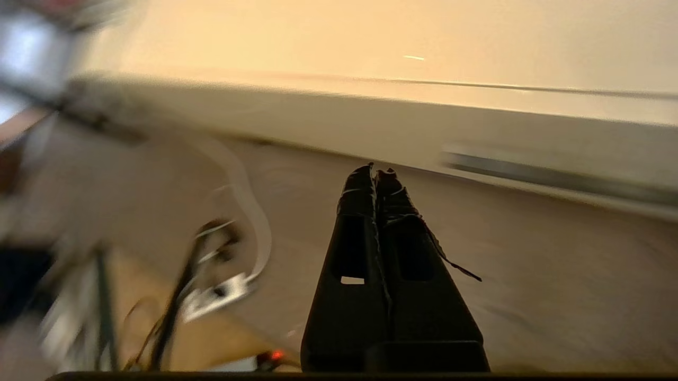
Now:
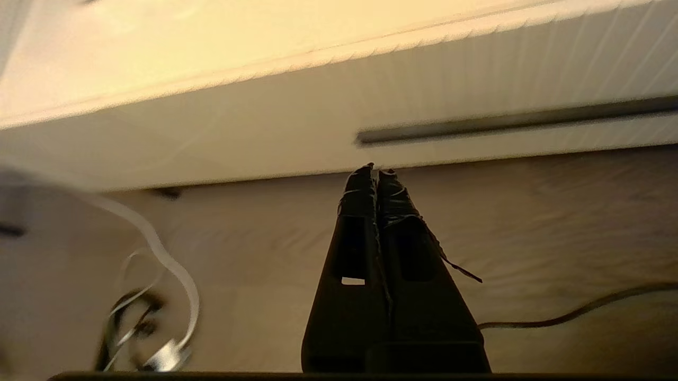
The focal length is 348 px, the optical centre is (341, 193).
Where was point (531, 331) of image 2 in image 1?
out of view
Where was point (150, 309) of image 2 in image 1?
[229, 241]
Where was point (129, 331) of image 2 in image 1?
[210, 253]
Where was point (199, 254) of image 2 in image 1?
[277, 204]
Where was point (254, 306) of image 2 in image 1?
[317, 267]
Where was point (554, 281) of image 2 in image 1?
[637, 349]
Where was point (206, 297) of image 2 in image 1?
[277, 245]
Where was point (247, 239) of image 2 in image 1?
[322, 203]
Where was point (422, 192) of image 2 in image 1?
[511, 207]
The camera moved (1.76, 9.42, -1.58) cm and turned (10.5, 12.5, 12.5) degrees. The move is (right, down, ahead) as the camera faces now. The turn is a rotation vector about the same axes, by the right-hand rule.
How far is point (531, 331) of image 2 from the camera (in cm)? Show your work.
Same point in image 1: out of view, so can't triangulate
Depth by eye ~ 55.9 cm
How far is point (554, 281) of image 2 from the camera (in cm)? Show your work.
Same point in image 1: (637, 349)
Lens distortion: small
With the camera's turn undone = (637, 349) rotated by (-10.5, -12.5, -12.5) degrees = (572, 343)
Parallax in y = 343 - 281 = 62 px
Pixels from centre = 343 - 193 = 150 px
Depth = (focal length * move down - pixels from centre * move ahead) / parallax = (348 * 9.42 - 150 * (-1.58)) / 62 = (3278.16 - (-237)) / 62 = 3515.16 / 62 = 56.7 cm
